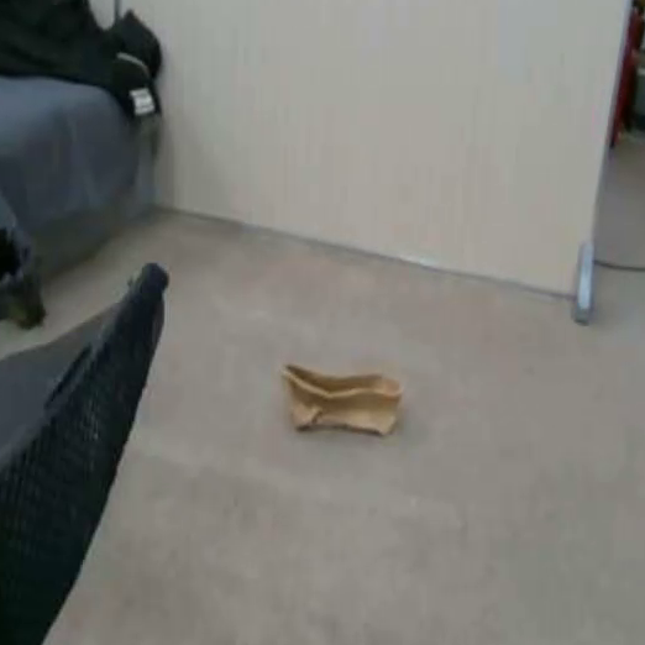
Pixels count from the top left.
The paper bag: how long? Maybe 18.5 cm.
